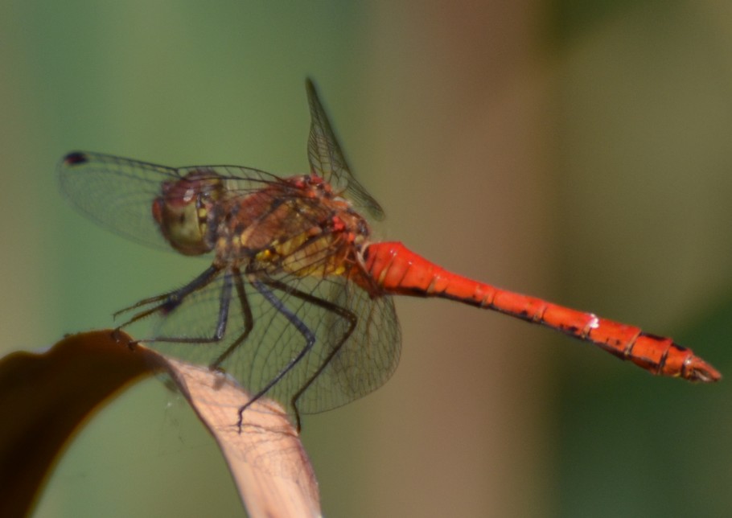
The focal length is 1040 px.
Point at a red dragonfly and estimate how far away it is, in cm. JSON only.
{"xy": [300, 273], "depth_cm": 6.5}
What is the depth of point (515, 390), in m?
0.084
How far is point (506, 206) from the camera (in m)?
0.088
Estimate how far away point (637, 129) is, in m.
0.079
